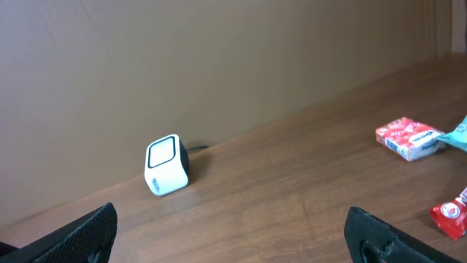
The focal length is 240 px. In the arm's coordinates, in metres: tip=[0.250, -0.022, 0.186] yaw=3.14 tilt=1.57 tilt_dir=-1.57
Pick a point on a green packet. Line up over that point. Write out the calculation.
Green packet: at (454, 138)
Going straight down, the gripper lands: below the picture
Error right in the picture ≈ 0.239 m
Error up in the picture ≈ 0.198 m
Picture right, in the arm's axes = (cos(yaw), sin(yaw)) = (cos(3.14), sin(3.14)) = (-1.000, 0.002)
Picture up, in the arm's axes = (-sin(yaw), cos(yaw)) = (-0.002, -1.000)
Move = error right × picture right + error up × picture up = 0.239 × (-1.000, 0.002) + 0.198 × (-0.002, -1.000) = (-0.239, -0.198) m
Goal = tip + move = (0.250, -0.022) + (-0.239, -0.198) = (0.011, -0.220) m
Distance to move = √((-0.239)² + (-0.198)²) = 0.310 m
Lined up to begin with (within 0.02 m)? 0.310 ≥ 0.02, so no
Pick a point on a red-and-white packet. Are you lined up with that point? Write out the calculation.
Red-and-white packet: at (448, 212)
Going straight down, the gripper lands: below the picture
Error right in the picture ≈ 0.165 m
Error up in the picture ≈ 0.113 m
Picture right, in the arm's axes = (cos(yaw), sin(yaw)) = (cos(3.14), sin(3.14)) = (-1.000, 0.002)
Picture up, in the arm's axes = (-sin(yaw), cos(yaw)) = (-0.002, -1.000)
Move = error right × picture right + error up × picture up = 0.165 × (-1.000, 0.002) + 0.113 × (-0.002, -1.000) = (-0.165, -0.113) m
Goal = tip + move = (0.250, -0.022) + (-0.165, -0.113) = (0.085, -0.135) m
Distance to move = √((-0.165)² + (-0.113)²) = 0.200 m
Lined up (within 0.02 m)? 0.200 ≥ 0.02, so no
